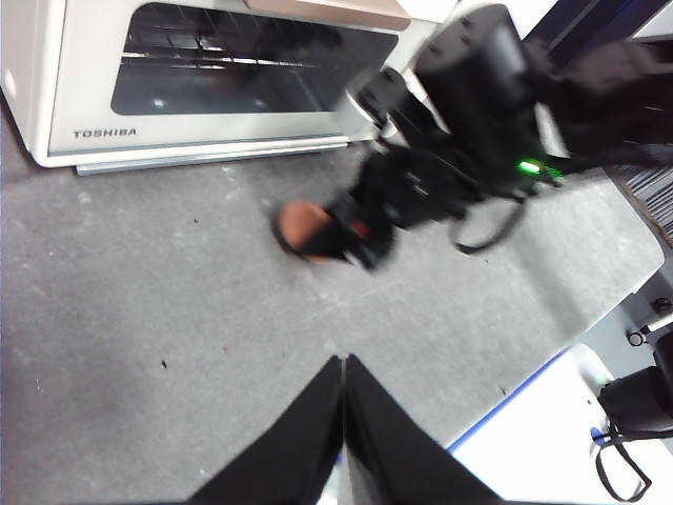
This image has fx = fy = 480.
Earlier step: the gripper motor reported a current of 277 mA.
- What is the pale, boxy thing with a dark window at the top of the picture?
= It is a Toshiba oven.
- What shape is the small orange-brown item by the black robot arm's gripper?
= Roughly round
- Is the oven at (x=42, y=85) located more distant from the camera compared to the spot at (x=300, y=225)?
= no
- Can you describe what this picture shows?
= A black robot arm reaches over a speckled grey counter toward a small orange-brown item, in front of a pale Toshiba appliance with a dark window.
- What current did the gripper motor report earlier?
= The gripper motor reported 277 mA.
